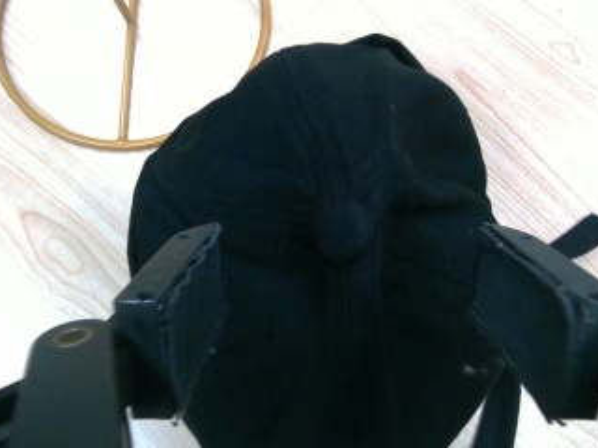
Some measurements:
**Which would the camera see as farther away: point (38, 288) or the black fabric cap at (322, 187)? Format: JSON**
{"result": "point (38, 288)"}

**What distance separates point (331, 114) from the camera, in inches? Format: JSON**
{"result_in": 4.7}

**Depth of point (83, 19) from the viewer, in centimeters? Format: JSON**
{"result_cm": 23.8}

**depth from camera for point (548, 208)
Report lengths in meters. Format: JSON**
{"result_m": 0.220}

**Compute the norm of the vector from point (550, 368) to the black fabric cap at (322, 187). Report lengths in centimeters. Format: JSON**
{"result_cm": 7.9}

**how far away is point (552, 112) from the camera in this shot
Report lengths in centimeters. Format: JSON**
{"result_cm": 23.1}

